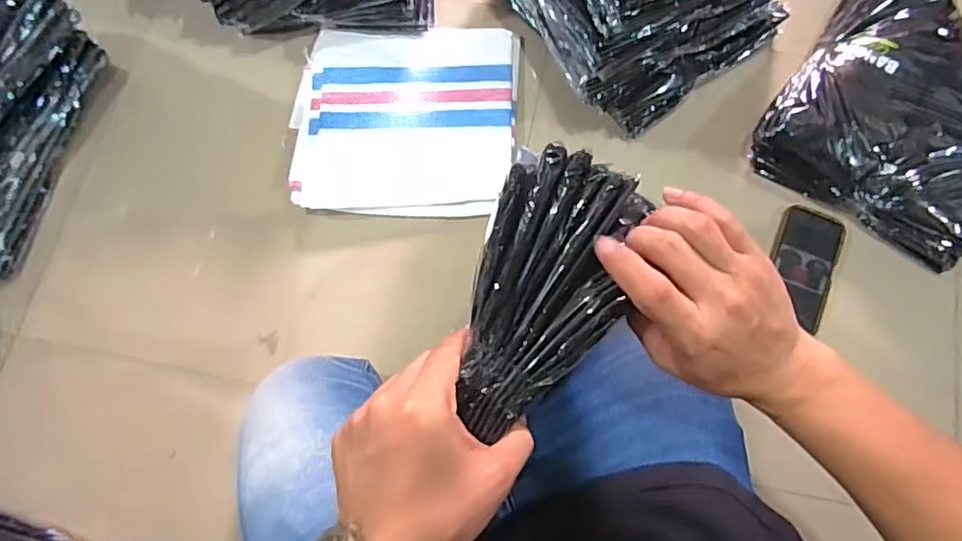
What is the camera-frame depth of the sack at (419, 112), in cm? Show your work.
Edges: (290, 123), (516, 123)
Real size across the view ≈ 32.4 cm
Apparent size = 516 - 290 = 226 px
Focal length ≈ 600 px
Distance = focal length * real size / apparent size = 600 * 32.4 / 226 = 86.0 cm
